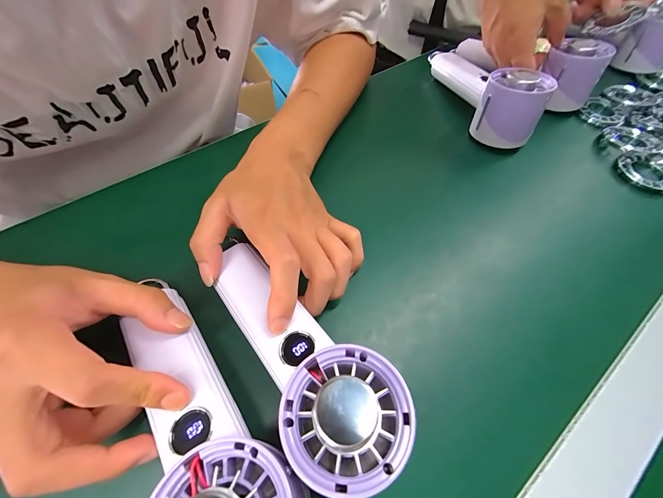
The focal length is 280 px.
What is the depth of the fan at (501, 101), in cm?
34.0
